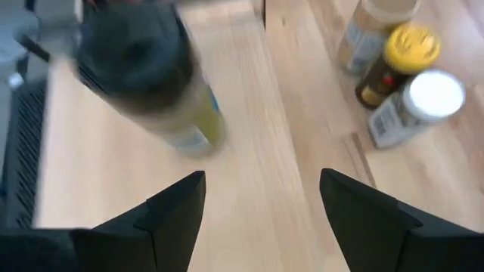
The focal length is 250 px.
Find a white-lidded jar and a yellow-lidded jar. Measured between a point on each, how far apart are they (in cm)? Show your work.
White-lidded jar: at (429, 100), depth: about 22.2 cm
Yellow-lidded jar: at (409, 56), depth: about 23.6 cm
Gap in the image plane: about 4.6 cm
Depth gap = 23.6 - 22.2 = 1.4 cm
Distance = sqrt(gap in the image plane^2 + depth gap^2) = sqrt(4.6^2 + 1.4^2) = 4.8 cm
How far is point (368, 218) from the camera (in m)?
0.07
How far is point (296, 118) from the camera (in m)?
0.34
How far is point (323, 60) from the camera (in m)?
0.36
